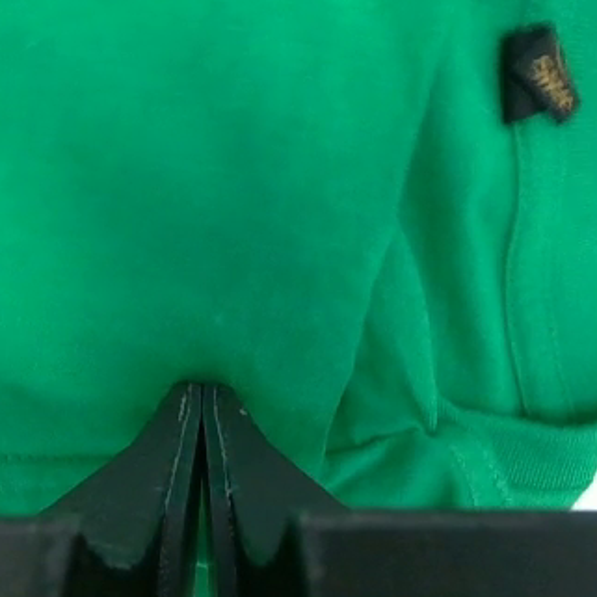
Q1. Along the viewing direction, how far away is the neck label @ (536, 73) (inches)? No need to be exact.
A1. 5

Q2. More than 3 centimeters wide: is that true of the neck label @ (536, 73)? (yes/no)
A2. No

